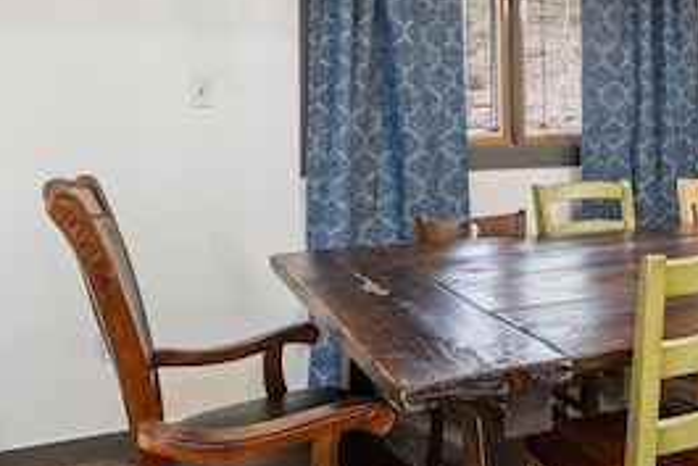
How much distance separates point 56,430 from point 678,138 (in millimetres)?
2942

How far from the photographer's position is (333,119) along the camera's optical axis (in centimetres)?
292

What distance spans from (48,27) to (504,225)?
176 cm

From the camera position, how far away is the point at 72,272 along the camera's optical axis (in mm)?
2801

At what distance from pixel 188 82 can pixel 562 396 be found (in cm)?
180

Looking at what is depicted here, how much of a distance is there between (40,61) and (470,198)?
5.84 ft

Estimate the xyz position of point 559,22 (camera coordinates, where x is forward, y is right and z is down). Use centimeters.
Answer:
(343, 106, -106)

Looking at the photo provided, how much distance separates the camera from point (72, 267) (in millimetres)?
2821

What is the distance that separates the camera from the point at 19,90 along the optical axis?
2680mm

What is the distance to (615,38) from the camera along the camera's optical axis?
10.9 feet

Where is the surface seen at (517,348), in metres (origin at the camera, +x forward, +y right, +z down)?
(1.29, 0.30, 0.20)

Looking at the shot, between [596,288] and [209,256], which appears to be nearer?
[596,288]

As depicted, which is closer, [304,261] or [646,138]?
[304,261]

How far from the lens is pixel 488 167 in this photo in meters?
3.33

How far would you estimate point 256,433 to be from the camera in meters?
1.38

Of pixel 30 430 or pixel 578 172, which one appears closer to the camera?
pixel 30 430

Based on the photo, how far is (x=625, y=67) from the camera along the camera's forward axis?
11.0 ft

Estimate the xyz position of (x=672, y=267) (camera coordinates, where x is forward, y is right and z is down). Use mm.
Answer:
(1141, 530, 55)

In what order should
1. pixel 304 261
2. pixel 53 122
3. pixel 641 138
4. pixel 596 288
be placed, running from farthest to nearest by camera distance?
pixel 641 138 → pixel 53 122 → pixel 304 261 → pixel 596 288

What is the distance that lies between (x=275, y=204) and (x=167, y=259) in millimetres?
445

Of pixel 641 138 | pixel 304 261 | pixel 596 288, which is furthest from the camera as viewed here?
pixel 641 138

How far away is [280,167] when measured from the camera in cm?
300

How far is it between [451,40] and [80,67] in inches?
57.2
